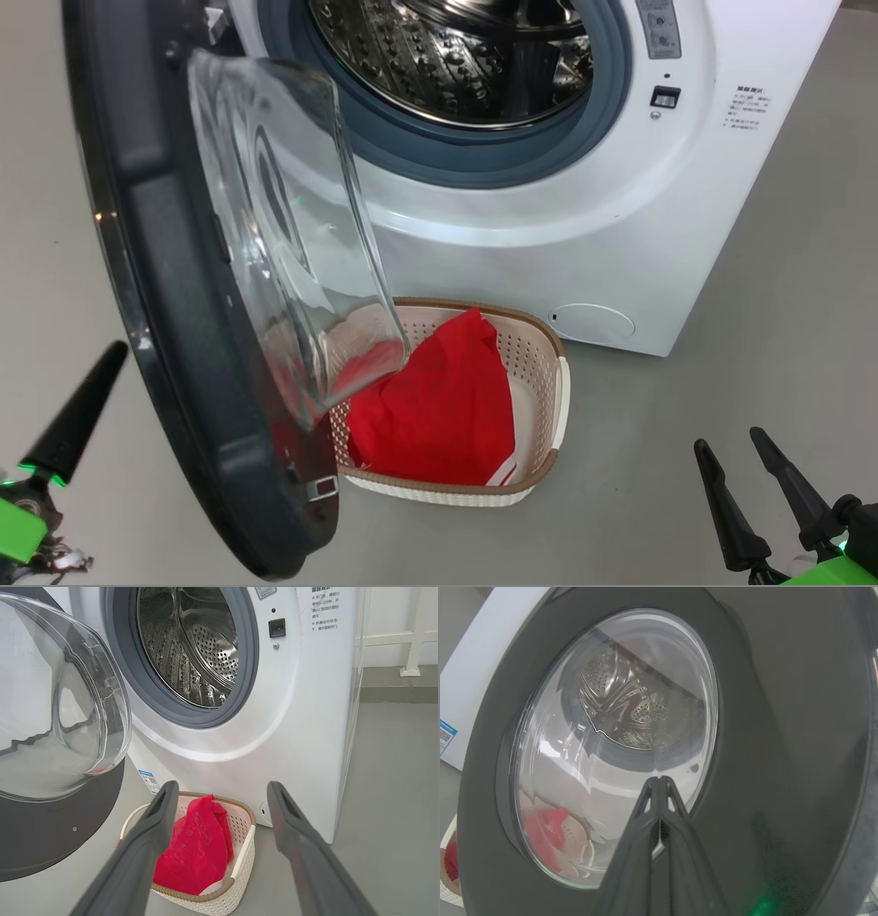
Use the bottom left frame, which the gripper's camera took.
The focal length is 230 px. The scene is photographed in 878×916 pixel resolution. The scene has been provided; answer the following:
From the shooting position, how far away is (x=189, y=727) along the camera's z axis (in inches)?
20.17

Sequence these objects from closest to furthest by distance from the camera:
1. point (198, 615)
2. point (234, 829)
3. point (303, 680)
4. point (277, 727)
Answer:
1. point (303, 680)
2. point (277, 727)
3. point (234, 829)
4. point (198, 615)

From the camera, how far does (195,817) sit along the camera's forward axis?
0.446m

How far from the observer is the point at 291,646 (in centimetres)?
30.6

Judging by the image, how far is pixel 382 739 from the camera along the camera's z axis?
754 millimetres

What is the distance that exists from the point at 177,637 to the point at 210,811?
51.6 cm

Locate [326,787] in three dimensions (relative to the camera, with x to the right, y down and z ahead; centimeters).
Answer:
(19.0, 6.5, 39.8)

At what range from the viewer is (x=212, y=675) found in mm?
719

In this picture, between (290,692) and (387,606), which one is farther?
(387,606)

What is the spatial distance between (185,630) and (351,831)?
0.702m

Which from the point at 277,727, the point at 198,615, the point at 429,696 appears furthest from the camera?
the point at 429,696

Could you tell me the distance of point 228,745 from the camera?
0.477 meters

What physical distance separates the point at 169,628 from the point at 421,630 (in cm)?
93.5

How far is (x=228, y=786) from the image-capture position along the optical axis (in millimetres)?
533

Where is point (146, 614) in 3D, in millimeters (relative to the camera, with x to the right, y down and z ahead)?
(-171, -324, 522)

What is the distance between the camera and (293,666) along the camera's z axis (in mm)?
319

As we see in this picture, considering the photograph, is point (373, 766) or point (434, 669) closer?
point (373, 766)

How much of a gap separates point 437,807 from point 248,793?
17.76 inches

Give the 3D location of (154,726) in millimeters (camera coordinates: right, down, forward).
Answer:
(-163, -62, 564)

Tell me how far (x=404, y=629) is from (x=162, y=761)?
1067 mm

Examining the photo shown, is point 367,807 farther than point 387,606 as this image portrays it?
No

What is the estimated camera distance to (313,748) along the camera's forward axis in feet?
1.203

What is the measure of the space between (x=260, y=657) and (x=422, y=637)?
92.2 cm
